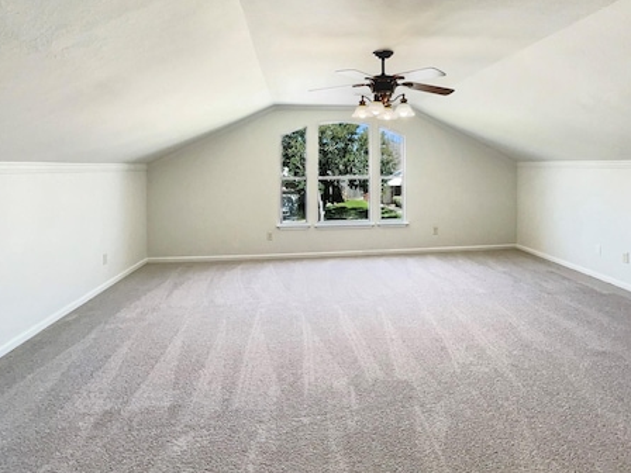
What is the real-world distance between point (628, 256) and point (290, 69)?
4163mm

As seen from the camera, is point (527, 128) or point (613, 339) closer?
point (613, 339)

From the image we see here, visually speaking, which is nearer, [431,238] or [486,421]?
[486,421]

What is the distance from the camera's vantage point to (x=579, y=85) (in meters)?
3.52

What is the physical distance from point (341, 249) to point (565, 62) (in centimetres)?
442

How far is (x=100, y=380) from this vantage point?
310 centimetres

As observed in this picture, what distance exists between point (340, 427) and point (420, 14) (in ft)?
8.19

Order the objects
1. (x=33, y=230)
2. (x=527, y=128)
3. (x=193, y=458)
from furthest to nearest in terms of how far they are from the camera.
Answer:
(x=527, y=128) > (x=33, y=230) > (x=193, y=458)

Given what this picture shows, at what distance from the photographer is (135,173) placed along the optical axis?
6.36 m

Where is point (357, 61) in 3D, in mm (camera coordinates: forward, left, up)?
(3965, -375, 1555)

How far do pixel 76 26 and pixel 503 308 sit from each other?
3.97 m

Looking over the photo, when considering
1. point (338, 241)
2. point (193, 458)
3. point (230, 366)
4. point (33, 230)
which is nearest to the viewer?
point (193, 458)

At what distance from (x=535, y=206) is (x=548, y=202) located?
35cm

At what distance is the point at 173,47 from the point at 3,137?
1216mm

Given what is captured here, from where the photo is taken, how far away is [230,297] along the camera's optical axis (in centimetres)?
497

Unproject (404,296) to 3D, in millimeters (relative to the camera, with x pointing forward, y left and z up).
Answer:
(4858, -967, -634)

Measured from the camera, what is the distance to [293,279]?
18.7ft

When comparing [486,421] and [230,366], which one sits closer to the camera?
[486,421]

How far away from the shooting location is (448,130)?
711 cm

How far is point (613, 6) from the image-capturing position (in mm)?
2421

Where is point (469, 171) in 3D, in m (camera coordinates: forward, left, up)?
(7.21, -2.52, 1.07)

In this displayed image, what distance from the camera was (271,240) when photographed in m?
7.05

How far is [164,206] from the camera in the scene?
6.85m
